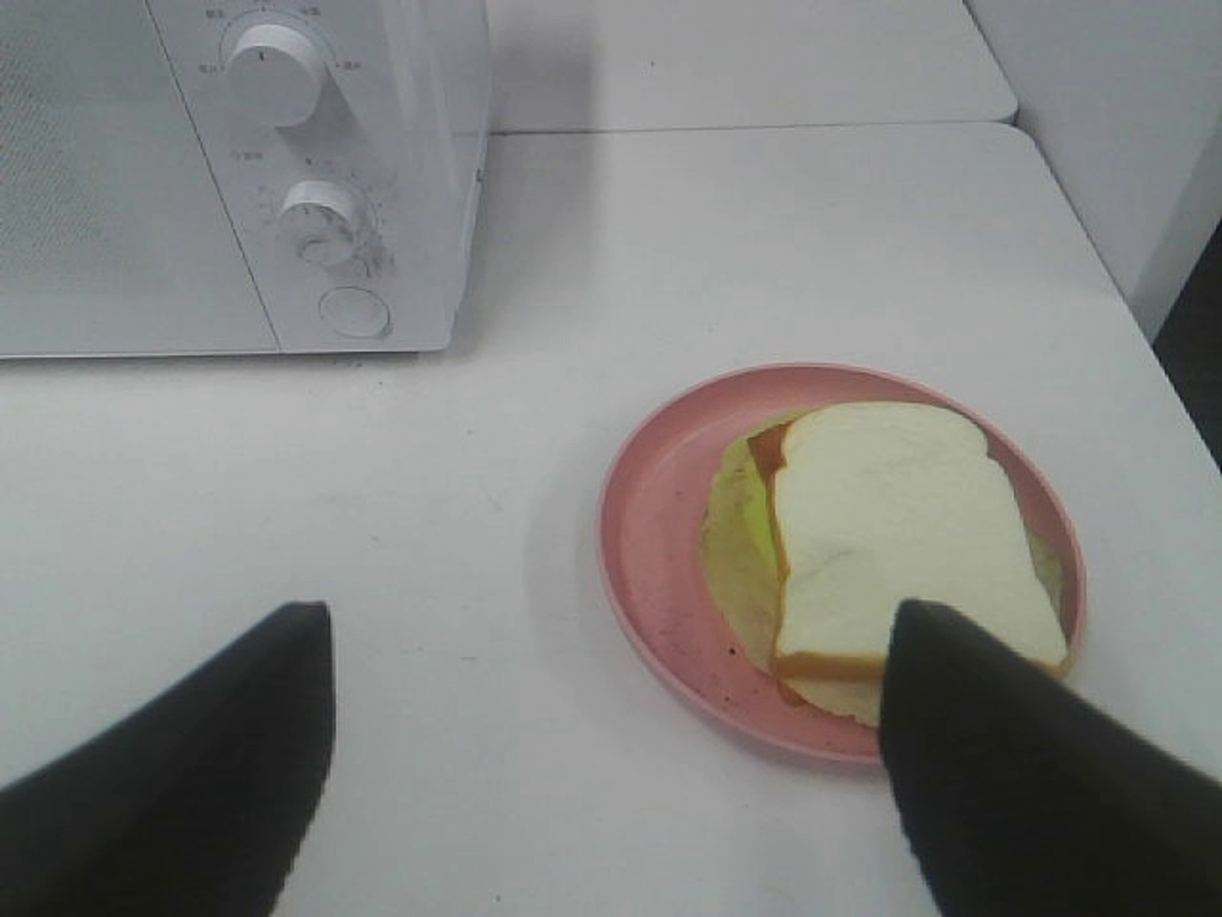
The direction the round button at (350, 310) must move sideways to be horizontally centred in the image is right.
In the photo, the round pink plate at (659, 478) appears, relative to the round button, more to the right.
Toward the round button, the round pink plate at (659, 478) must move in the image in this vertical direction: up.
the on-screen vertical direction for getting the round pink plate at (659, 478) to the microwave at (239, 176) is up
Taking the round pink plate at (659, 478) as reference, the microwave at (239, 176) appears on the left side in the photo.
